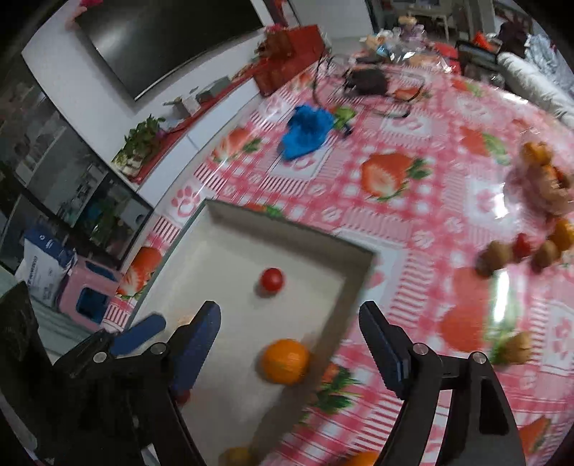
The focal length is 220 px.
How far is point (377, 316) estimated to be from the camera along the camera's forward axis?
92 mm

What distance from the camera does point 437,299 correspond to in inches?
5.83

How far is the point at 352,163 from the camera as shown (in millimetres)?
251

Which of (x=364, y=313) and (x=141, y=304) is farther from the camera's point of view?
(x=141, y=304)

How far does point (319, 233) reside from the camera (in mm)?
179

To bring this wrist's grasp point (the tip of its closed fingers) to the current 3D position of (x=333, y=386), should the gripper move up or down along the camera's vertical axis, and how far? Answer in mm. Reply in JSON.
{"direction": "down", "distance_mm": 74}

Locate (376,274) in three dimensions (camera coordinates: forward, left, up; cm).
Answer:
(17.8, -7.4, -2.6)

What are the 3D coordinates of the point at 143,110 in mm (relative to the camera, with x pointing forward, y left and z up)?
(1186, 1115, 1026)

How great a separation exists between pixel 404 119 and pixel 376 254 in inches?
10.11

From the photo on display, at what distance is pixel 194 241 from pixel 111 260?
140.4cm

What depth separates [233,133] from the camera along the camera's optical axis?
320 mm

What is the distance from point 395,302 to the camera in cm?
16.1

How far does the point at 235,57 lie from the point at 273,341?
2.659 m

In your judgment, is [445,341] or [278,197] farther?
[278,197]

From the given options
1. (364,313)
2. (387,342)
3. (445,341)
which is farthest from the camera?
(445,341)

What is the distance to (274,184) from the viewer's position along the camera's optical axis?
0.278 m

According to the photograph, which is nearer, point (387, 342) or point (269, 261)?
point (387, 342)

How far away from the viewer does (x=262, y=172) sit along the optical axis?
0.299 m

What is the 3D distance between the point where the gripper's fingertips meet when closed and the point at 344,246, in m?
0.069

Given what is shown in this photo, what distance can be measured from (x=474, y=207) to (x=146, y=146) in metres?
1.774

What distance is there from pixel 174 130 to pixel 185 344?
71.81 inches

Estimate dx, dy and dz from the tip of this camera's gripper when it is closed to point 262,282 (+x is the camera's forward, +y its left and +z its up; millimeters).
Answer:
(65, 25, 3)

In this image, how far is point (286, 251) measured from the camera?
217 mm

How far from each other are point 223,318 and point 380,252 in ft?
0.527

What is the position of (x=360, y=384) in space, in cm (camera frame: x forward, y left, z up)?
(13.9, -5.4, -10.6)

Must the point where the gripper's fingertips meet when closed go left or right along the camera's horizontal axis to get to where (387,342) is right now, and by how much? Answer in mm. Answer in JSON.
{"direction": "right", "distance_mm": 38}

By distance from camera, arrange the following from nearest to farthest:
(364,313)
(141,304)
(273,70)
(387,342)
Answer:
(387,342) < (364,313) < (141,304) < (273,70)
